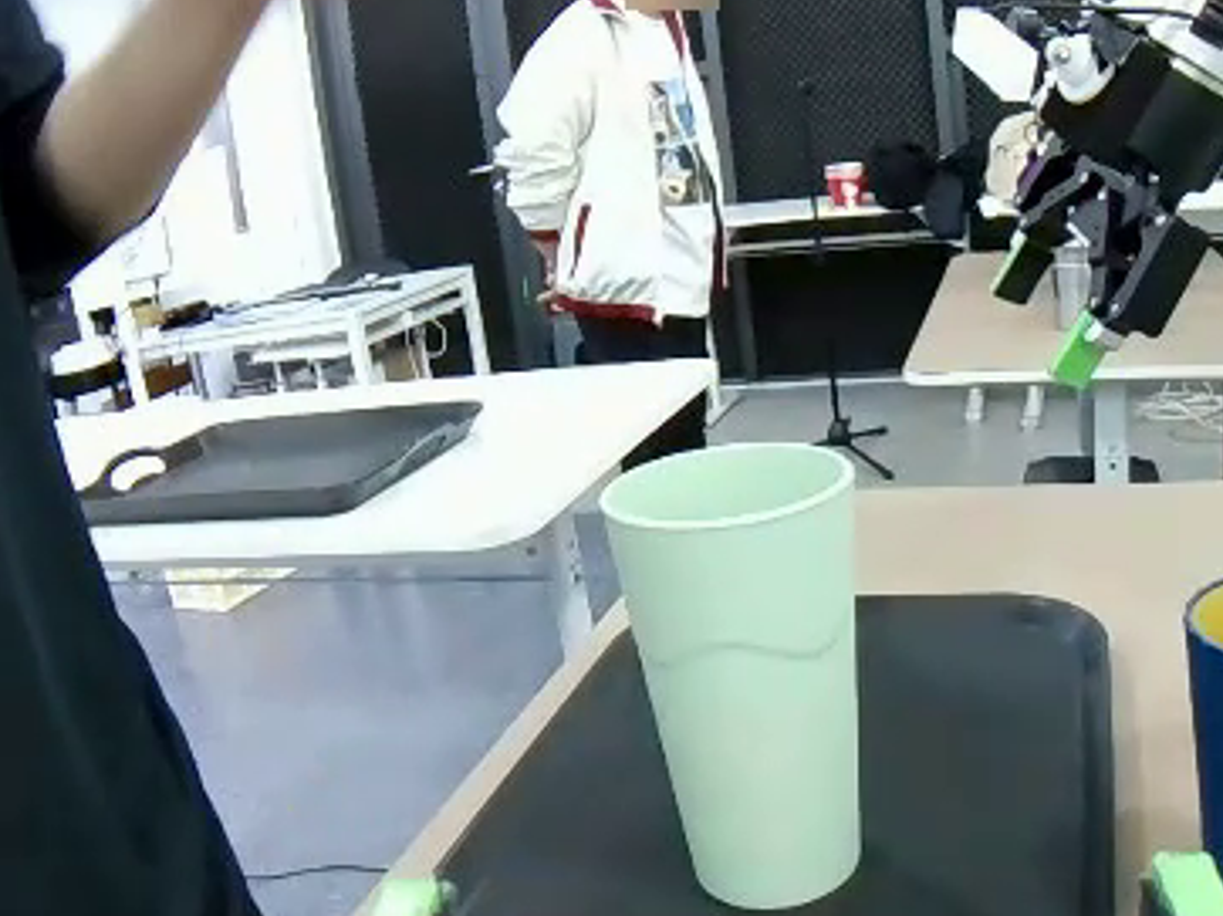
Measure the width of the pale green tumbler from the image. Measure in cm.
I'd say 7.2cm.

Tell me how far into the scene the pale green tumbler sits, measured from the camera. Measure in cm.
Roughly 38.0cm from the viewpoint.

In the real world, how long is the pale green tumbler, in cm?
It comes to about 17.1cm.

